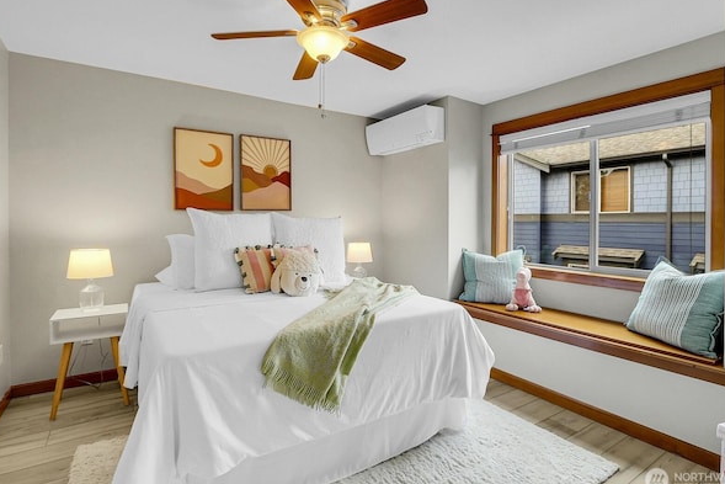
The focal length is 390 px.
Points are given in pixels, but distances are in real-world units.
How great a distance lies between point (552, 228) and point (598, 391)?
60.7 inches

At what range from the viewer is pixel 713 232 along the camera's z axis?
2413mm

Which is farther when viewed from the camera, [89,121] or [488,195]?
[488,195]

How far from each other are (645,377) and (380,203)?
2.88 m

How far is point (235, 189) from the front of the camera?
11.8ft

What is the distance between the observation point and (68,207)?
2.93 metres

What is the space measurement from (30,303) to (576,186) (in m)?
4.44

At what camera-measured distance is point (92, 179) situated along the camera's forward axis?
9.88ft

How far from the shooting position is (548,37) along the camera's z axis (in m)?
2.47

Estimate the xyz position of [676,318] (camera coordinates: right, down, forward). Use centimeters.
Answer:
(184, 45, 231)

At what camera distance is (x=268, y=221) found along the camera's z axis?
309 cm

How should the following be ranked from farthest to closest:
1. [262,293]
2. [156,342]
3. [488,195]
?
1. [488,195]
2. [262,293]
3. [156,342]

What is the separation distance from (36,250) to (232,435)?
2.36 metres

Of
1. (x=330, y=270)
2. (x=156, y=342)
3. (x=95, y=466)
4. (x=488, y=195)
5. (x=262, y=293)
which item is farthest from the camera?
(x=488, y=195)

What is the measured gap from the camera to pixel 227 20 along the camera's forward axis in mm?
2262

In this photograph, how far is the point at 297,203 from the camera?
393cm

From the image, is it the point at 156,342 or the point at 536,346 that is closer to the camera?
the point at 156,342

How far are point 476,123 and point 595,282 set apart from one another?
1.81 m

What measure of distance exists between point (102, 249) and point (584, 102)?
12.5 ft

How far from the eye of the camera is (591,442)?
230 centimetres

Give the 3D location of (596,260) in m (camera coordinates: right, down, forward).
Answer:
(1.91, 0.15, 3.20)

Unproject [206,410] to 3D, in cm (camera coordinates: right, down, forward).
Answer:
(-59, 63, 149)
